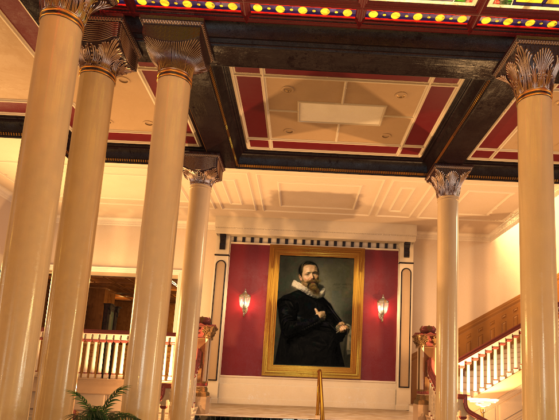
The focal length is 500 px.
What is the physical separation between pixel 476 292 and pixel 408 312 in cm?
204

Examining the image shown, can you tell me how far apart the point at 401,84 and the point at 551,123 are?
2170 mm

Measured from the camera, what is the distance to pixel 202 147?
9.24 metres

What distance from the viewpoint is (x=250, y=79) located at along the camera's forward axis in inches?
283

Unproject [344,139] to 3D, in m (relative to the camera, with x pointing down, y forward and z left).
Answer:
(-1.16, 8.62, -1.07)

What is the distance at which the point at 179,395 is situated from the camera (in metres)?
7.57

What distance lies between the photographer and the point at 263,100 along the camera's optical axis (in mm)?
7669

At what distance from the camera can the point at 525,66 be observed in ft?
18.2

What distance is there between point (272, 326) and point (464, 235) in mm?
5777

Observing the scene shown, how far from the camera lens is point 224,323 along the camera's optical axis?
12.8 m

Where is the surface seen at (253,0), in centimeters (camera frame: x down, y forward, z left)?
(-216, 573, 29)

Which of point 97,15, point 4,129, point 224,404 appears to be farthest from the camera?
point 224,404

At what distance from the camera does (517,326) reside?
901 centimetres

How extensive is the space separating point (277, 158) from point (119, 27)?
13.2 feet

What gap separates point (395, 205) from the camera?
38.6 ft

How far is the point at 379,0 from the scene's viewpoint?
5.64 m

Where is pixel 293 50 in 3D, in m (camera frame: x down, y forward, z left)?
(-1.77, 6.05, -0.15)

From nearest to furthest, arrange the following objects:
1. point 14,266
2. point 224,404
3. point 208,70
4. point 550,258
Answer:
point 14,266
point 550,258
point 208,70
point 224,404

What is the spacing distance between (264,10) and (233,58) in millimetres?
650

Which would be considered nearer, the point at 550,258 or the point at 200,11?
the point at 550,258

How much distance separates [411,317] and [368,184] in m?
4.09

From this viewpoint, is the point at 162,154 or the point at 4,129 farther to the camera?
the point at 4,129

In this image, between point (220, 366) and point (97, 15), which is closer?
point (97, 15)
